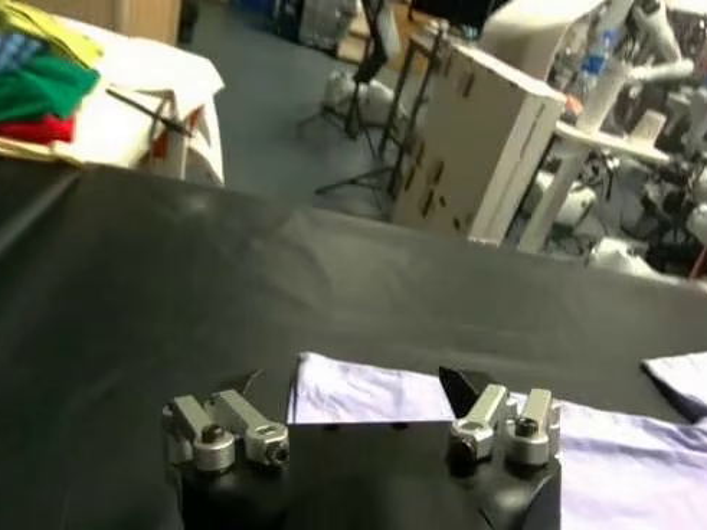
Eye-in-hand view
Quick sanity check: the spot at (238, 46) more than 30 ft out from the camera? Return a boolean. False
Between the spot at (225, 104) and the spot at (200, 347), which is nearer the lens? The spot at (200, 347)
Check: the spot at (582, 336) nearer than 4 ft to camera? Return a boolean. True
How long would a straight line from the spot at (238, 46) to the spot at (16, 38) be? 15.6 ft
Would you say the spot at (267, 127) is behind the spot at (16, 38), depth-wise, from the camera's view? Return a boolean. True
